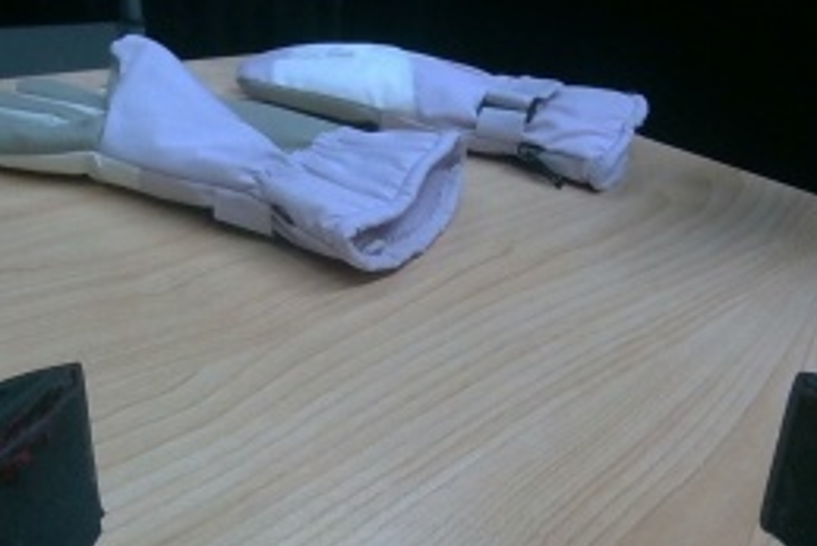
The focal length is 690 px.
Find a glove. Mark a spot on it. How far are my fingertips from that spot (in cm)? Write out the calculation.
Where the fingertips would meet: at (424, 415), depth ≈ 11.4 cm
Glove: at (559, 124), depth ≈ 36.8 cm
Forward = object depth − fingertip depth = 36.8 − 11.4 = 25.4 cm
Right of the fingertips ≈ 9.5 cm
Down from the fingertips ≈ -14.0 cm
Straight-line distance = √(forward² + right² + down²) = √(25.4² + 9.5² + (-14.0)²) = 30.5 cm
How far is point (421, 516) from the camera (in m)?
0.172
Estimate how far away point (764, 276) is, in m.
0.305
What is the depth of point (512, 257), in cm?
29.5
